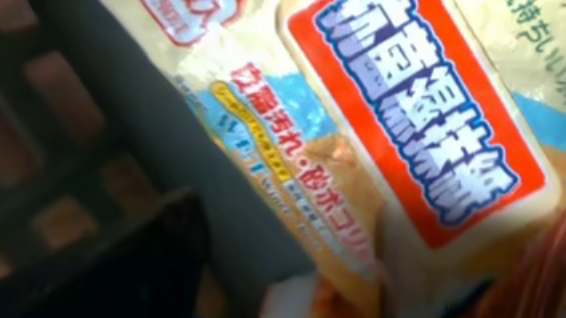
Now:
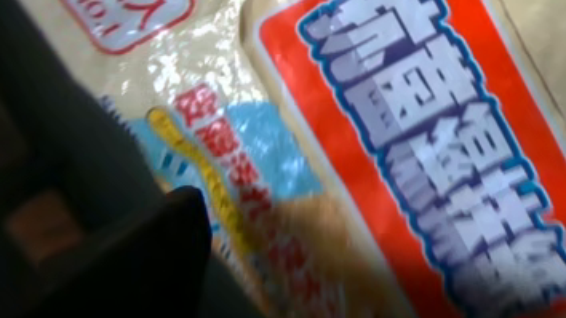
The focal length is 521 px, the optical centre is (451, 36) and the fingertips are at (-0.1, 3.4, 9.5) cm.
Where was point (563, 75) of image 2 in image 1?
[496, 43]
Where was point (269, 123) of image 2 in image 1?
[298, 87]
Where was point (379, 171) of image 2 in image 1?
[375, 117]
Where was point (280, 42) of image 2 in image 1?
[302, 31]
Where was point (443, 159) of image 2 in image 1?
[419, 106]
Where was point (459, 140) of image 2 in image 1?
[429, 92]
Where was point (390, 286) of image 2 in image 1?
[387, 195]
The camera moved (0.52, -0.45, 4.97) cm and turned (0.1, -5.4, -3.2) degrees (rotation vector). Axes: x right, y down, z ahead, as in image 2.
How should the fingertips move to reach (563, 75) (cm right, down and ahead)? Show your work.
In image 1: (496, 43)
Lens distortion: small
Corrected for the turn = (496, 43) rotated by (-0.1, 5.4, 3.2) degrees = (546, 48)
Parallax in y = 48 - 75 = -27 px
Pixels from centre = 48 - 36 = 12 px
Depth = (focal length * move down - pixels from centre * move ahead) / parallax = (521 * (-0.45) - 12 * 4.97) / (-27) = (-234.45 - 59.64) / (-27) = -294.09 / (-27) = 10.9 cm
Right of the camera = (x - centre x) * depth / focal length = (563 - 451) * 10.9 / 521 = 2.3 cm
Down from the camera = (y - centre y) * depth / focal length = (75 - 36) * 10.9 / 521 = 0.8 cm
Offset = (right, down, depth) - fingertips = (2.3, 0.8, 10.9) - (-0.1, 3.4, 9.5) = (2.4, -2.6, 1.4) cm
Between the fingers? no
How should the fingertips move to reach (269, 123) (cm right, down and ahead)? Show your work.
In image 1: (298, 87)
Lens distortion: small
Corrected for the turn = (298, 87) rotated by (-0.1, 5.4, 3.2) degrees = (347, 80)
Parallax in x = 347 - 269 = 78 px
Pixels from centre = 347 - 451 = -104 px
Depth = (focal length * move right - pixels from centre * move ahead) / parallax = (521 * 0.52 - (-104) * 4.97) / 78 = (270.92 - (-516.88)) / 78 = 787.8 / 78 = 10.1 cm
Right of the camera = (x - centre x) * depth / focal length = (269 - 451) * 10.1 / 521 = -3.5 cm
Down from the camera = (y - centre y) * depth / focal length = (123 - 36) * 10.1 / 521 = 1.7 cm
Offset = (right, down, depth) - fingertips = (-3.5, 1.7, 10.1) - (-0.1, 3.4, 9.5) = (-3.4, -1.7, 0.6) cm
Between the fingers? maybe
